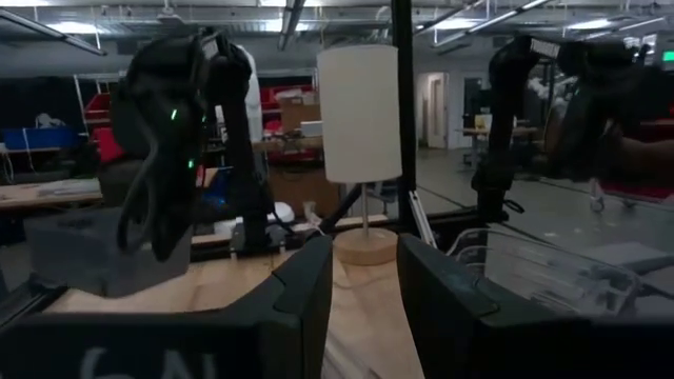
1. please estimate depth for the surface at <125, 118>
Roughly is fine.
1 foot
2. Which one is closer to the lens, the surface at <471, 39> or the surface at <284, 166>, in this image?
the surface at <284, 166>
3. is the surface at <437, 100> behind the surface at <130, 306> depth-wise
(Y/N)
Y
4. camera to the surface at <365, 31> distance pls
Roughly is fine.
15 feet
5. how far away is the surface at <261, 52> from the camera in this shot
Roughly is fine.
15 feet
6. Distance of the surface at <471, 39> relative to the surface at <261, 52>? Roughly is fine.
10 feet
